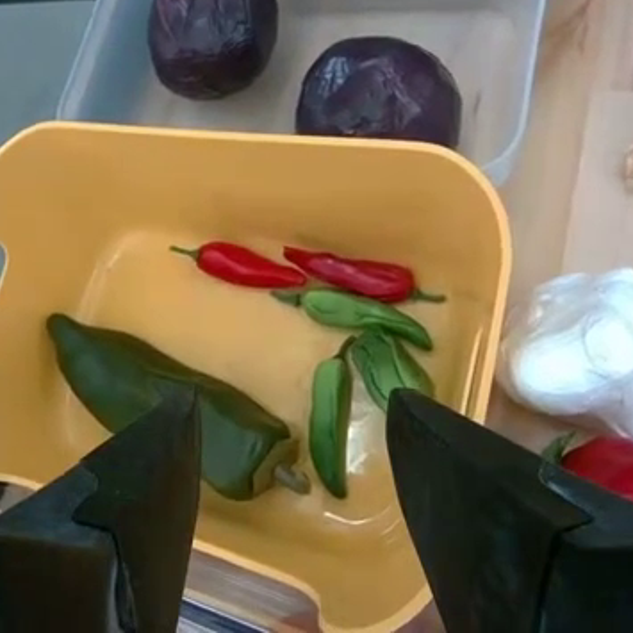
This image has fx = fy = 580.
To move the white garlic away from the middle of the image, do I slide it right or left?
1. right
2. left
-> 1.
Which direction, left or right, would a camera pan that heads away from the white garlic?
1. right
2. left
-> 2.
